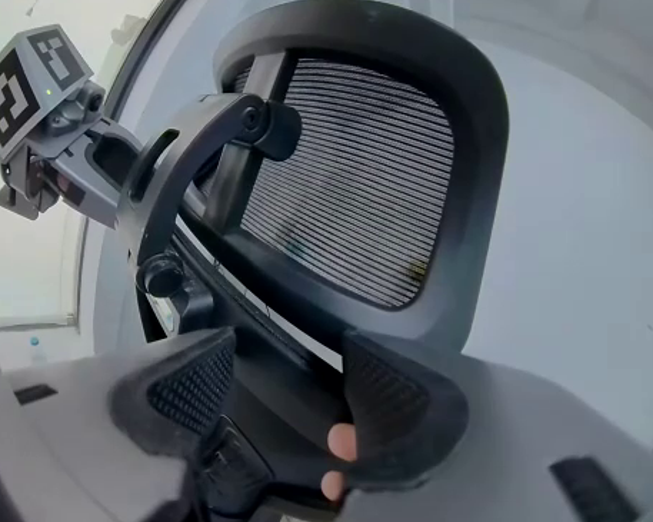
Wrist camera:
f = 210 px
Prompt: Measure the straight-line distance from pixel (105, 332) to pixel (126, 116). Measure in centimeters.
Response: ~71.7 cm

Prompt: Measure the straight-line distance from pixel (182, 39) to pixel (143, 63). Measure in centimeters.
Response: ~22.7 cm

Prompt: Measure the straight-line distance from pixel (110, 102) to pixel (232, 188). Measure in centimeters.
Response: ~80.0 cm

Prompt: Between pixel (232, 188) and pixel (143, 63), how much farther out is the latter in centimeters?
Response: ~24.4 cm

